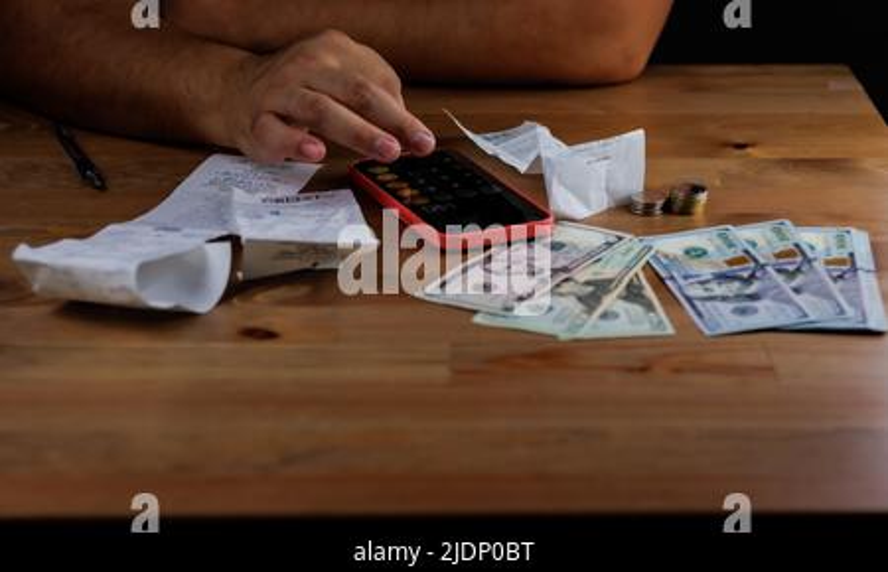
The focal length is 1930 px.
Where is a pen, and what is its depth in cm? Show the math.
Pixel: (79, 158)
Endpoints: (56, 125), (103, 190)
Span in pixels = sqrt((103 - 56)^2 + (190 - 125)^2) = 80 px
Physical span ≈ 6.0 cm
Distance = focal length * physical span / span in pixels = 1930 * 6.0 / 80 = 144.8 cm
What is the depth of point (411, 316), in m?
1.20
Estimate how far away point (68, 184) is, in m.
1.41
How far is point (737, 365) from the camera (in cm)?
114.3
